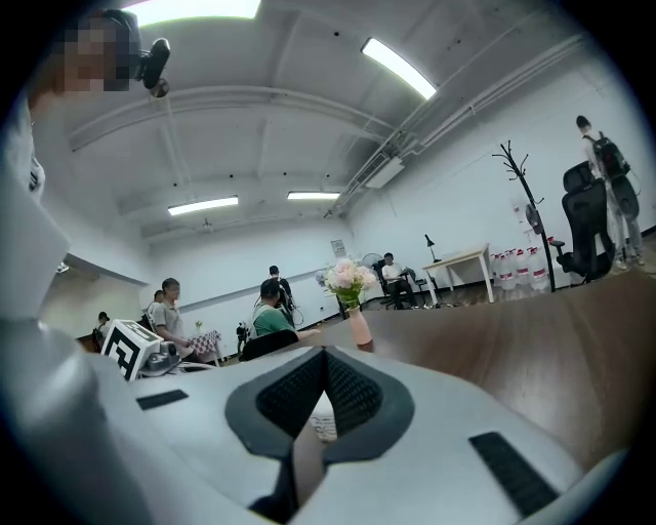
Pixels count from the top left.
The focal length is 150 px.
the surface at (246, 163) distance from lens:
7.1ft.
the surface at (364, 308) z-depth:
13.2ft.
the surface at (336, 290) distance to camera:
1.5ft.
